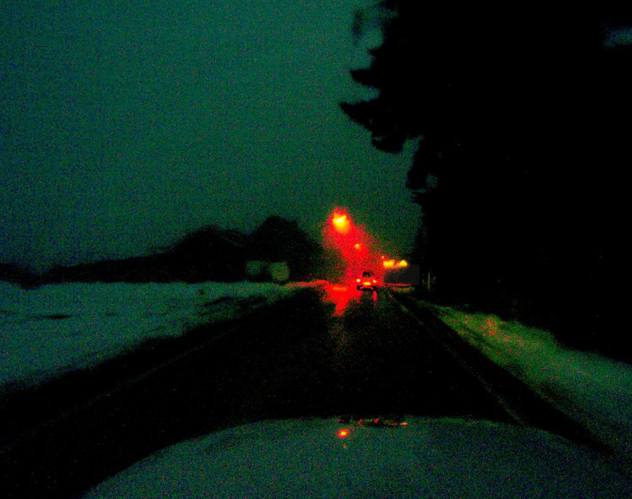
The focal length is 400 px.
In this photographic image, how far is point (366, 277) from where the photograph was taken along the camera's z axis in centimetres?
3025

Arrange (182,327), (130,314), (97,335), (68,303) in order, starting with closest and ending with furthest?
(182,327) → (97,335) → (130,314) → (68,303)

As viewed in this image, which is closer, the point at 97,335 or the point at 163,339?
the point at 163,339

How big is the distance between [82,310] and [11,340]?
8005mm

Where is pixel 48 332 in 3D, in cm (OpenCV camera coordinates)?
(-631, 201, 1066)

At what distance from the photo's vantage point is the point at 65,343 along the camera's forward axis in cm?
929

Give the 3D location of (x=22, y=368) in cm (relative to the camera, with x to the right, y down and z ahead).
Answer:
(-478, 197, 737)

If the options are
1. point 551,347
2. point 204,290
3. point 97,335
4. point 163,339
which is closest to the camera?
point 551,347

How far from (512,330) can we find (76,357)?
831 cm

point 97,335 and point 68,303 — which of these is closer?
point 97,335

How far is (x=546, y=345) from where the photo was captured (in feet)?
20.2

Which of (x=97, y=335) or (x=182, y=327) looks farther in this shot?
(x=97, y=335)

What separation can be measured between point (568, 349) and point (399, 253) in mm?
25994

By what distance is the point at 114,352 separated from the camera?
7114 millimetres

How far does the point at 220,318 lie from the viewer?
457 inches

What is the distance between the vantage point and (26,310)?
1728 cm

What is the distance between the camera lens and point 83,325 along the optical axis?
11817 mm

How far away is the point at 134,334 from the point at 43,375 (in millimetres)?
4175

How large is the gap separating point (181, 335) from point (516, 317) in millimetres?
7411

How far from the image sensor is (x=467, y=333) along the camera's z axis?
811 cm

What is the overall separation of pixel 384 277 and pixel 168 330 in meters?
24.3

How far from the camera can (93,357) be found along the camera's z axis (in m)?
6.96

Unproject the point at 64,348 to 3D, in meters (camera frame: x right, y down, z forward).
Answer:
(-4.79, 1.93, 8.56)
